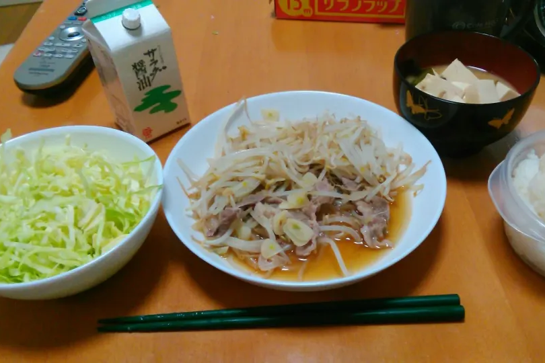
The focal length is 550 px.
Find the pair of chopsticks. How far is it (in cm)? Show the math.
Location: (299, 315)
Edges: (100, 326), (463, 310)
Span in the image = √((463 - 100)² + (326 - 310)²) = 363 px
Real span ≈ 22.2 cm
Distance = focal length × real span / span in the image = 550 × 22.2 / 363 = 33.6 cm
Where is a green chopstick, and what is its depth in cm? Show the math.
Location: (303, 318)
Edges: (98, 329), (464, 313)
Span in the image = √((464 - 98)² + (329 - 313)²) = 366 px
Real span ≈ 22.3 cm
Distance = focal length × real span / span in the image = 550 × 22.3 / 366 = 33.5 cm
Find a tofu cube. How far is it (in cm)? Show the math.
Location: (441, 87)
Edges: (424, 85), (462, 92)
Span in the image = √((462 - 424)² + (92 - 85)²) = 39 px
Real span ≈ 2.9 cm
Distance = focal length × real span / span in the image = 550 × 2.9 / 39 = 40.9 cm
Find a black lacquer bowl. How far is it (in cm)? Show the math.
Location: (461, 116)
Edges: (393, 92), (536, 87)
Span in the image = √((536 - 393)² + (92 - 87)²) = 143 px
Real span ≈ 10.9 cm
Distance = focal length × real span / span in the image = 550 × 10.9 / 143 = 41.9 cm
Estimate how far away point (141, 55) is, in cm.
40.7
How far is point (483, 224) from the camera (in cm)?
39.7
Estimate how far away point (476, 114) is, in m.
0.391
